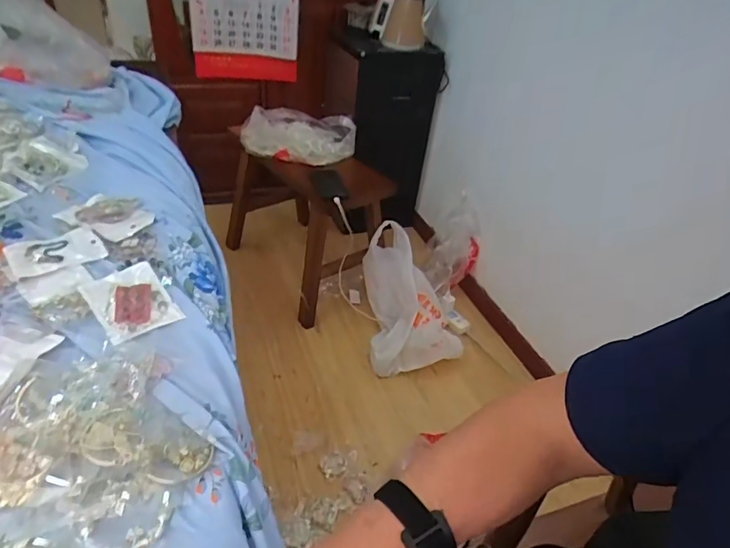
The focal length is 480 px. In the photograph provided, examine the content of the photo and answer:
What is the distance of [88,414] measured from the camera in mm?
394

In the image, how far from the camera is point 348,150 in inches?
56.12

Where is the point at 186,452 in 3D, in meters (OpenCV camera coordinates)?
(-0.147, 0.147, 0.392)

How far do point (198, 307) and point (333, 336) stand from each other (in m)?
1.00

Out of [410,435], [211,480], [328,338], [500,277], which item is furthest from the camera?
[500,277]

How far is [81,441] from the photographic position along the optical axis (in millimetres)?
373

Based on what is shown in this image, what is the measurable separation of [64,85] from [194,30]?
0.81m

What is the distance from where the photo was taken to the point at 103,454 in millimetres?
370

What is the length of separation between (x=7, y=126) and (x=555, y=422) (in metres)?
0.96

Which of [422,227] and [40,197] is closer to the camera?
[40,197]

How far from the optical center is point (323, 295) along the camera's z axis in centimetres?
159.7

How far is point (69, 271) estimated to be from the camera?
0.55 m

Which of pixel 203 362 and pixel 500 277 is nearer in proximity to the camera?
pixel 203 362

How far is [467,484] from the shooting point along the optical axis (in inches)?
14.53

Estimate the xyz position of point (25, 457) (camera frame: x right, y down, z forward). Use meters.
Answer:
(-0.257, 0.139, 0.360)

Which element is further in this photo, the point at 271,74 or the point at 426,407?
the point at 271,74

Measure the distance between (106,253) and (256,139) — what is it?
89.1 cm

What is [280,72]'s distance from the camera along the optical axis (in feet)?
5.91

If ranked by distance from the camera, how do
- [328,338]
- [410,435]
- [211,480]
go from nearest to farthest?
[211,480] → [410,435] → [328,338]

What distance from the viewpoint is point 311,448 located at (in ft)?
3.96

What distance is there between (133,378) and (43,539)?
0.448 ft

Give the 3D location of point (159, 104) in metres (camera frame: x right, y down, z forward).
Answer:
(-0.412, -0.341, 0.954)

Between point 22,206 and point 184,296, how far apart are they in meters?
0.32
